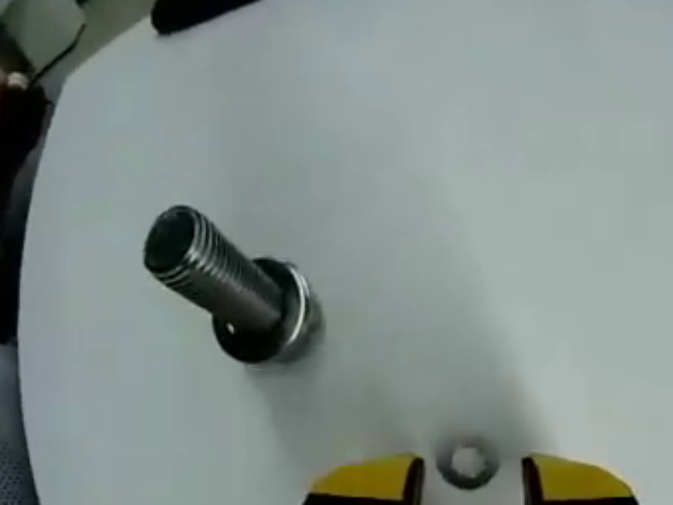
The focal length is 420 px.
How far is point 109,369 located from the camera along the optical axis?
17.0 centimetres

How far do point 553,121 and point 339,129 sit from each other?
0.312ft

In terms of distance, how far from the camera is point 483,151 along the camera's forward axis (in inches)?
6.29

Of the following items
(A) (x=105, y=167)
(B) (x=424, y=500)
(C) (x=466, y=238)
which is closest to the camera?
(B) (x=424, y=500)

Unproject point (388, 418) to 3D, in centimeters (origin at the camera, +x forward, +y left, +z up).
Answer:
(12.8, -1.5, -5.4)

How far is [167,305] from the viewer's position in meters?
0.173

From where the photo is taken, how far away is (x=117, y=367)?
16.9 centimetres

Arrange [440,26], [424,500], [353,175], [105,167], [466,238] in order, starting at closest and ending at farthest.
[424,500]
[466,238]
[353,175]
[440,26]
[105,167]

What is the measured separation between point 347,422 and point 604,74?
0.196m

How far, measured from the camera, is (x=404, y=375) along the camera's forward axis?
0.132 meters

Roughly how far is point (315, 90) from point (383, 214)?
0.281 feet

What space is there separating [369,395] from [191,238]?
0.252 ft

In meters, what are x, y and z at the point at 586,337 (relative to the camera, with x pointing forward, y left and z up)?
(0.118, -0.082, -0.028)

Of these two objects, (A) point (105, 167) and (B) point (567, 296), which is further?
(A) point (105, 167)

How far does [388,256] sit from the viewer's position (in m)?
0.152

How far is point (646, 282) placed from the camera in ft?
0.389

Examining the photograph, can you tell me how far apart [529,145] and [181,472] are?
19.2 cm

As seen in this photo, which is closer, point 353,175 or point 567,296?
point 567,296

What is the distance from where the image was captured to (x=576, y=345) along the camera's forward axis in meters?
0.118

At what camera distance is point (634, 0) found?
0.184 metres

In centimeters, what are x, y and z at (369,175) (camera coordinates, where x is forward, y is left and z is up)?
(17.0, -1.3, 3.2)

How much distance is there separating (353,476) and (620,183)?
0.145 m

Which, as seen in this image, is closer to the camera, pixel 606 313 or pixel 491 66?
pixel 606 313
